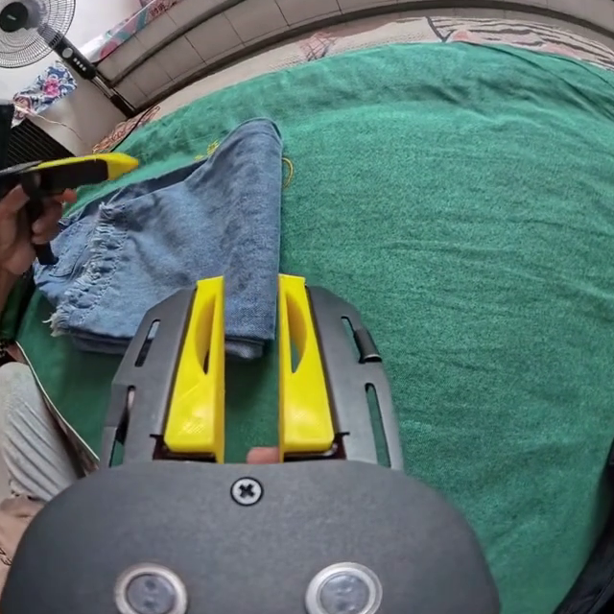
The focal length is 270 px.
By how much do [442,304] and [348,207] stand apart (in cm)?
18.9

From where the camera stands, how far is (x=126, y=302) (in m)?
0.420

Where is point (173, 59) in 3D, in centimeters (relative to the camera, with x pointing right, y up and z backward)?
(-84.4, 171.5, -120.8)

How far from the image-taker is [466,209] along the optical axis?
31.9cm

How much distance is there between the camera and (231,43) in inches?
45.49

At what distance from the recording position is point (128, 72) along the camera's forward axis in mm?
1224

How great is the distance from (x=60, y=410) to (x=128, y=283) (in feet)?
1.204

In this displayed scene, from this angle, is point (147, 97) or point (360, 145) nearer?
point (360, 145)

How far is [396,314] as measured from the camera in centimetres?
30.8

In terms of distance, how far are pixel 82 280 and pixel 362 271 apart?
585mm

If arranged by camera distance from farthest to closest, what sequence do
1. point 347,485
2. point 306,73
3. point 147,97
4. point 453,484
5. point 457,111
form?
1. point 147,97
2. point 306,73
3. point 457,111
4. point 453,484
5. point 347,485

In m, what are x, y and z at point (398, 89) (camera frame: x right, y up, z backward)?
(0.209, 0.431, -0.433)

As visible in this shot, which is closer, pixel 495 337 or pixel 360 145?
pixel 495 337

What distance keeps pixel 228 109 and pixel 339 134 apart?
403mm

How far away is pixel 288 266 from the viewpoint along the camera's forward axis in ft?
1.243

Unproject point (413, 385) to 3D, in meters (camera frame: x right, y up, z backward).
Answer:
(0.115, -0.083, -0.275)

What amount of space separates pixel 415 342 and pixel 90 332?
542 millimetres

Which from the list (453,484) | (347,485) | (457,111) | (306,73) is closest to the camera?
(347,485)

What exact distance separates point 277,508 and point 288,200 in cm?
43.8

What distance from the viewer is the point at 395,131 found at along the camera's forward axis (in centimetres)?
39.9

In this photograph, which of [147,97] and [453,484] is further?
[147,97]

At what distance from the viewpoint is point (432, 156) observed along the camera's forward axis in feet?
1.182

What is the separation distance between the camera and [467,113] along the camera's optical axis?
37.0cm
